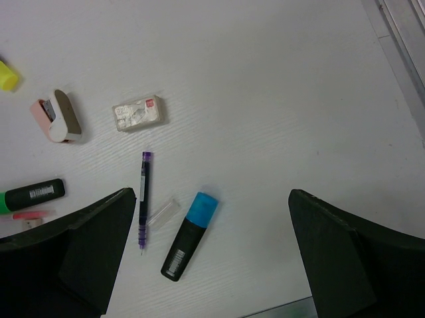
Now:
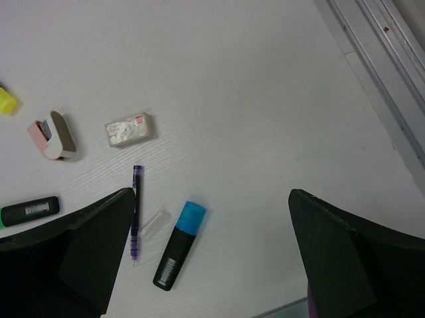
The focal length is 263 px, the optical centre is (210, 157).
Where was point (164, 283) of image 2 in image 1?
[172, 273]
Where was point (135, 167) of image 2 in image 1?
[144, 153]
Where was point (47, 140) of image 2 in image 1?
[51, 121]
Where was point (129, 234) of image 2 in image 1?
[137, 222]
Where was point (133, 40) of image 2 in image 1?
[143, 13]
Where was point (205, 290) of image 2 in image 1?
[214, 282]
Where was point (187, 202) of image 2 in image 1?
[198, 193]
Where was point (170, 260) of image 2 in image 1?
[180, 252]
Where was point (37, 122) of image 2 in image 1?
[40, 101]
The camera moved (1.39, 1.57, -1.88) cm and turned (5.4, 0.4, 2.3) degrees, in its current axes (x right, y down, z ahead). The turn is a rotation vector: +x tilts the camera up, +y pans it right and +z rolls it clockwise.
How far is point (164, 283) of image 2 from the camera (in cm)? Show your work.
In image 1: (172, 273)
Lens distortion: small
With the camera's turn undone = (172, 273) rotated by (-5.4, -0.4, -2.3) degrees = (174, 306)
Disparity in y = 306 − 283 = 23 px
Pixels from centre = 306 − 157 = 149 px
Depth = (focal length × move down − pixels from centre × move ahead) / disparity = (263 × 1.57 − 149 × (-1.88)) / 23 = (412.91 − (-280.12)) / 23 = 693.03 / 23 = 30.1 cm
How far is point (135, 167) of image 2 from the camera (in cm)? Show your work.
In image 1: (144, 153)
Lens distortion: small
With the camera's turn undone = (144, 153) rotated by (-5.4, -0.4, -2.3) degrees = (142, 181)
Disparity in y = 181 − 167 = 14 px
Pixels from centre = 181 − 157 = 24 px
Depth = (focal length × move down − pixels from centre × move ahead) / disparity = (263 × 1.57 − 24 × (-1.88)) / 14 = (412.91 − (-45.12)) / 14 = 458.03 / 14 = 32.7 cm
